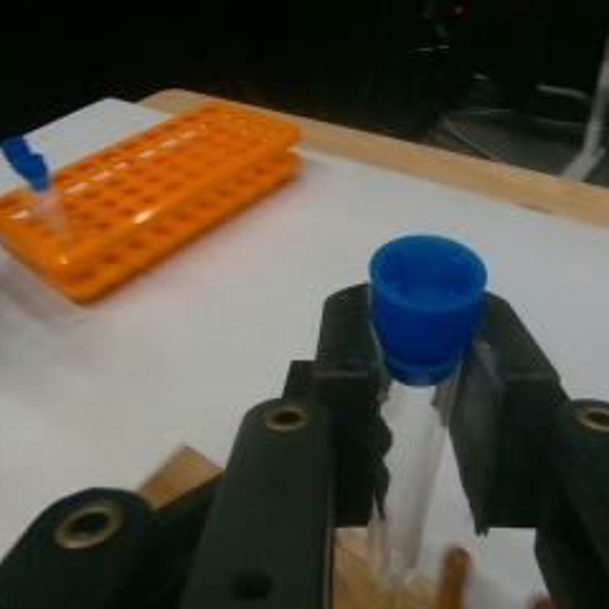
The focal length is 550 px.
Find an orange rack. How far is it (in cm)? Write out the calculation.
Pixel: (145, 194)
Endpoints: (19, 259), (298, 131)
Apparent size = sqrt((298 - 19)^2 + (259 - 131)^2) = 307 px
True size ≈ 24.3 cm
Depth = focal length * true size / apparent size = 550 * 24.3 / 307 = 43.5 cm
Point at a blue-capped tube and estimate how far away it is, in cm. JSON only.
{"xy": [427, 272], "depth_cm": 8.6}
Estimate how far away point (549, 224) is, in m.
0.444
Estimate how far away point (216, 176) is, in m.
0.437
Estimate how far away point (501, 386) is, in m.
0.074
